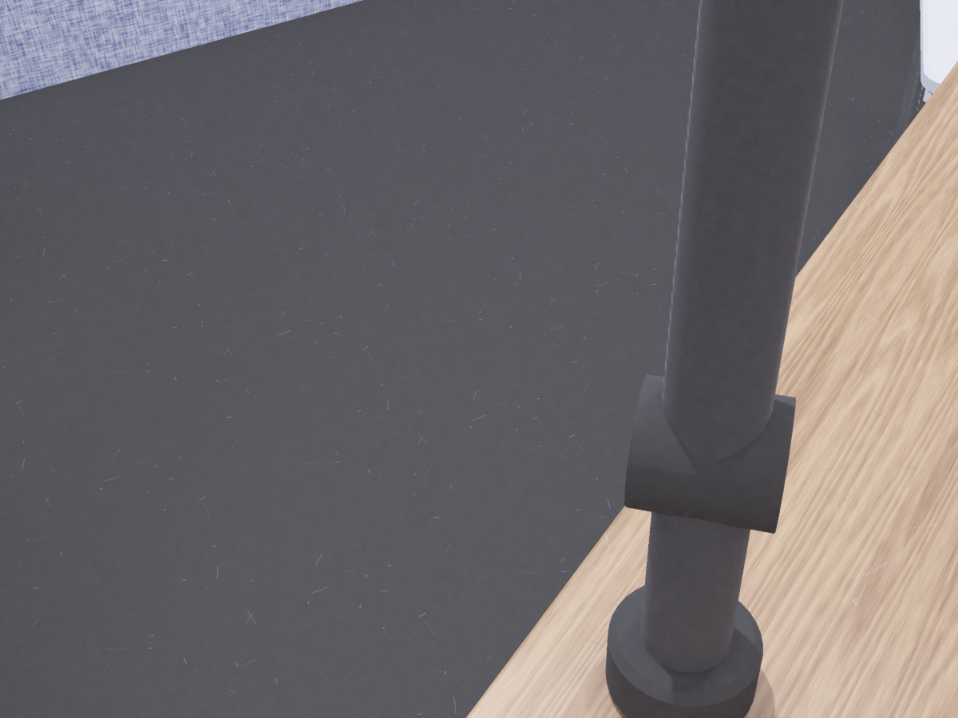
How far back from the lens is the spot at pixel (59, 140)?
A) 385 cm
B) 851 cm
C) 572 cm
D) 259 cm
D) 259 cm
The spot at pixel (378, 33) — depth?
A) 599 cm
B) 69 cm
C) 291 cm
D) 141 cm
C) 291 cm
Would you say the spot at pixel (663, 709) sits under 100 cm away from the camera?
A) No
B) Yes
B) Yes
